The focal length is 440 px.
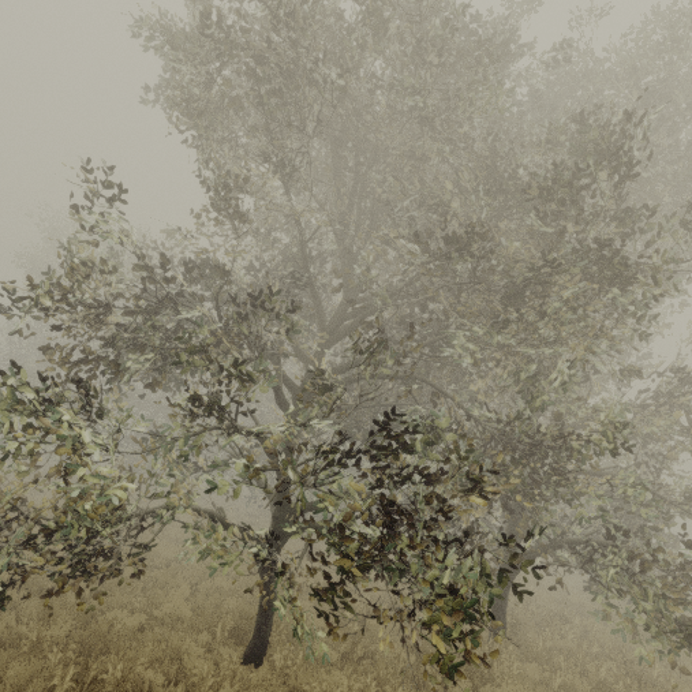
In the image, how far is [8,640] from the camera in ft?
24.3

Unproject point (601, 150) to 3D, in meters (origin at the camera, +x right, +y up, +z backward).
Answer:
(4.07, 3.10, -6.71)

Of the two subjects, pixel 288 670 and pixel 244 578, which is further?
pixel 244 578

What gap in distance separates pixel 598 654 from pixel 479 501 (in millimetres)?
10446

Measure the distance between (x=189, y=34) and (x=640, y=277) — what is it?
7.97 meters

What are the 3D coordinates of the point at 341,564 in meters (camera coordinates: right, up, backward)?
(-0.02, -2.39, -4.77)

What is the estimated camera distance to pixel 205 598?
34.4 feet

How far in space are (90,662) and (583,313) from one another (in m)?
8.79

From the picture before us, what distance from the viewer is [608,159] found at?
5.95 m

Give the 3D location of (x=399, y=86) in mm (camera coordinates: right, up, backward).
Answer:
(1010, 4749, -8004)

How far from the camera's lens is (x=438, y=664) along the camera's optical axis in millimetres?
4632

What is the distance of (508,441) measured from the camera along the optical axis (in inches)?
346

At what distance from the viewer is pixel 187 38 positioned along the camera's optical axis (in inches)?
309

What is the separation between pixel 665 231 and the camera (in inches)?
269

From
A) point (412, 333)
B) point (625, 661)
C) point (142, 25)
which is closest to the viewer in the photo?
point (412, 333)

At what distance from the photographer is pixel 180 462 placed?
10.9 m

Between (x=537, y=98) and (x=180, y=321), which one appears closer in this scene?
(x=180, y=321)

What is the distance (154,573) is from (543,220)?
12.6 meters

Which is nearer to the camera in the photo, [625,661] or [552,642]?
[625,661]

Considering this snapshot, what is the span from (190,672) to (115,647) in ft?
6.02

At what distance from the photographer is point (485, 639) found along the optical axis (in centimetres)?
1057

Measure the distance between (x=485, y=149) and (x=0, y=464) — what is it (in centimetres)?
869

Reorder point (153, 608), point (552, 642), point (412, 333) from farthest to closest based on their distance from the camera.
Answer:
point (552, 642) > point (153, 608) > point (412, 333)
